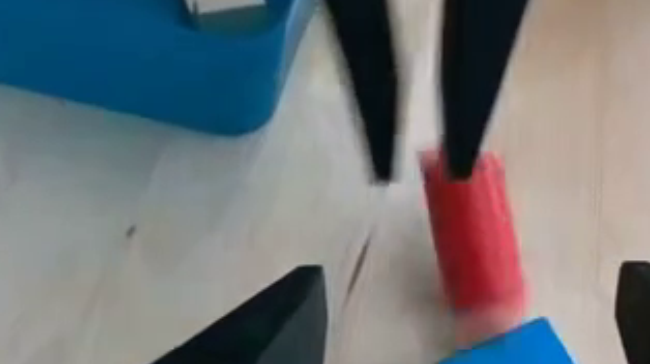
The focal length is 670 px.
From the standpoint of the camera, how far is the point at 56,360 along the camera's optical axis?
23.8 cm

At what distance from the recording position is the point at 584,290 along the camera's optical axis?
26.6cm

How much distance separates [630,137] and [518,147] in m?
0.060

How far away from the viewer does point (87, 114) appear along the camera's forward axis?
29.7cm

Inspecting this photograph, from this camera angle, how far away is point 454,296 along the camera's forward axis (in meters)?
0.251

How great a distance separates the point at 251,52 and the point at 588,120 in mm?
170

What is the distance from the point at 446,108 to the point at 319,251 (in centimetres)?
17.3

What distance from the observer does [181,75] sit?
26.9cm

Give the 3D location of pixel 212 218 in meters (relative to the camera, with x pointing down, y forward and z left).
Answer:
(0.014, 0.273, 0.044)

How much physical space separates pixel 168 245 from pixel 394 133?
18.1cm

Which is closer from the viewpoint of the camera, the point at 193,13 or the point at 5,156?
the point at 5,156

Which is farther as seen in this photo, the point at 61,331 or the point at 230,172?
the point at 230,172

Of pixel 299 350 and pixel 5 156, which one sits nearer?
pixel 299 350

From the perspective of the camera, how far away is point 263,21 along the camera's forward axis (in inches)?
12.11

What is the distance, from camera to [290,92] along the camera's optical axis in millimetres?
313

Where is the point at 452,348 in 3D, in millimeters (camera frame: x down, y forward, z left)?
(63, 248, -48)

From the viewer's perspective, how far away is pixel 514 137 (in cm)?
30.9
